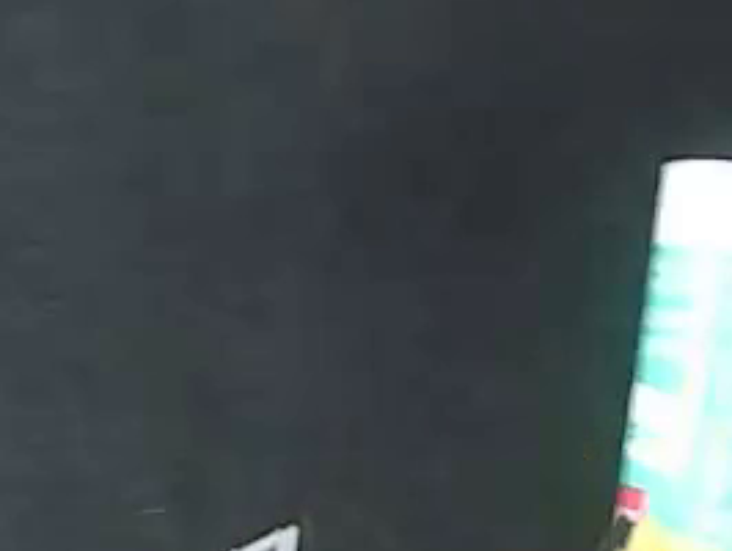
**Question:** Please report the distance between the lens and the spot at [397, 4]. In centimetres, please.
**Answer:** About 19.2 centimeters.

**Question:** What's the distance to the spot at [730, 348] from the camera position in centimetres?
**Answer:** About 18.3 centimeters.

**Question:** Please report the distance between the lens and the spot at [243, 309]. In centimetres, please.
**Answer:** About 19.1 centimeters.

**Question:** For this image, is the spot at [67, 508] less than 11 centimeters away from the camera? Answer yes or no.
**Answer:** No.

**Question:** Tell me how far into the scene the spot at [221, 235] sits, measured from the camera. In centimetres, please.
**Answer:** About 19.1 centimeters.

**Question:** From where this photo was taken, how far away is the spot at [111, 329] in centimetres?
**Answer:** About 19.1 centimeters.

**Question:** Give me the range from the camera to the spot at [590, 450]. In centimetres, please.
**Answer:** About 19.3 centimeters.

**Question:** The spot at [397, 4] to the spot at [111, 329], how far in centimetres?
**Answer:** About 6.6 centimeters.

